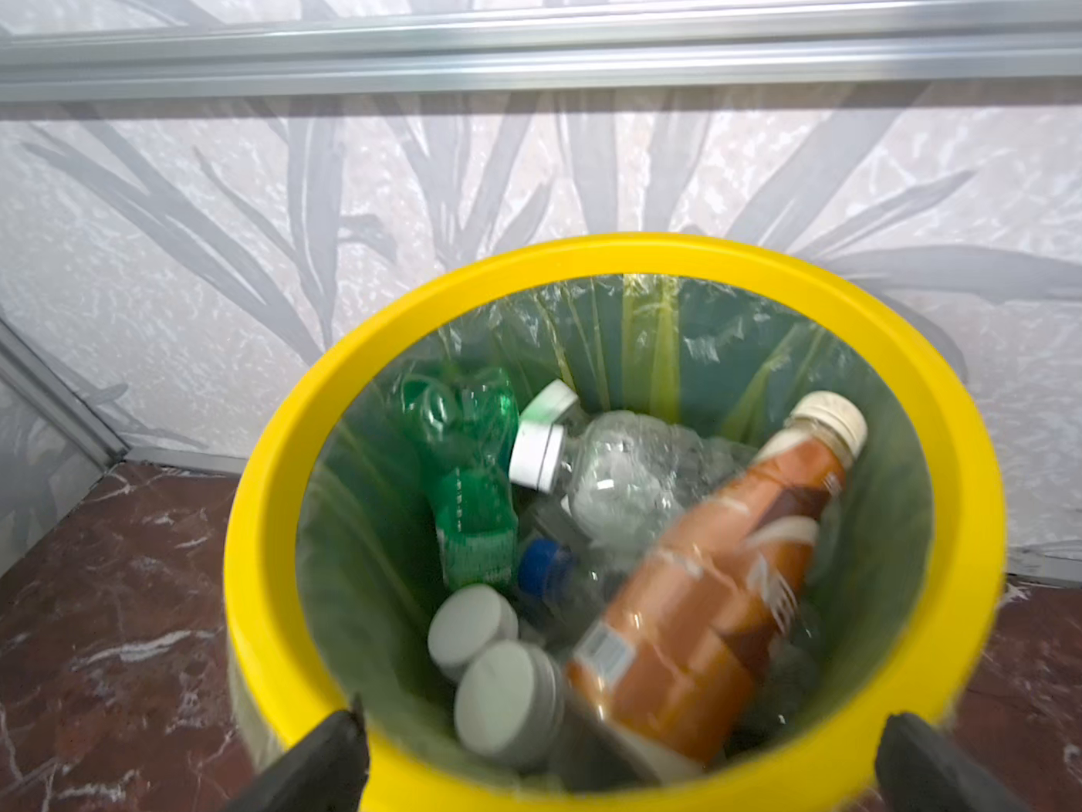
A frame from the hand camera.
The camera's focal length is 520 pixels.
Would a student be correct in claiming the camera is closer to the green bottle at 461,410 than to the brown bottle at 667,668?
(a) no
(b) yes
(a)
Suppose the image is rotated so its right edge becomes the top edge. Would the brown bottle at 667,668 be below or above the green bottle at 461,410?
(a) above
(b) below
(a)
In a Ken Burns effect going from the green bottle at 461,410 to the brown bottle at 667,668, does the view drift right or left?
(a) right
(b) left
(a)
